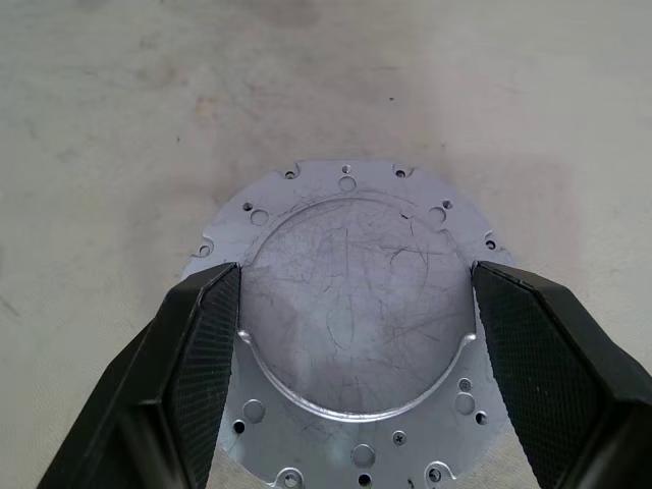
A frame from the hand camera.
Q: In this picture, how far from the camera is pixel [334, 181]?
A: 9.9 cm
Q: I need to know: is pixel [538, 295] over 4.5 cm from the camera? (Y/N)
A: Y
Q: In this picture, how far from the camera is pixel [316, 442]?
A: 7.5 cm
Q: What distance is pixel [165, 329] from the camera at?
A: 5.5 cm
